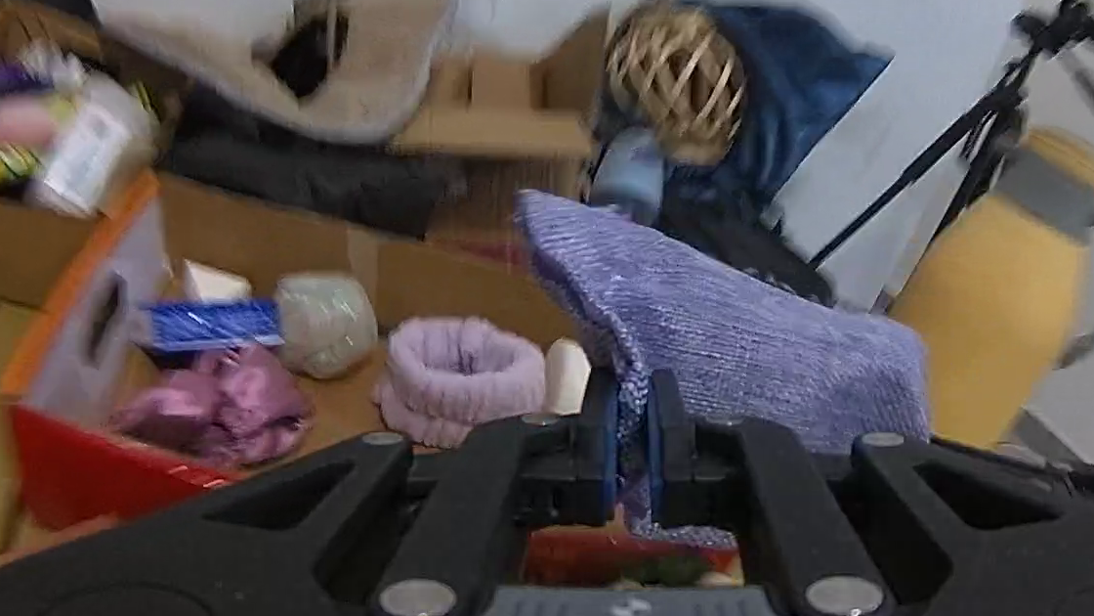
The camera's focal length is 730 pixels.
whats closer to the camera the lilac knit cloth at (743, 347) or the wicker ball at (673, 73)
the lilac knit cloth
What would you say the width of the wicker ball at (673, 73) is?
21.0 cm
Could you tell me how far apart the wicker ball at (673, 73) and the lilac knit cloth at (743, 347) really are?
77.6 cm
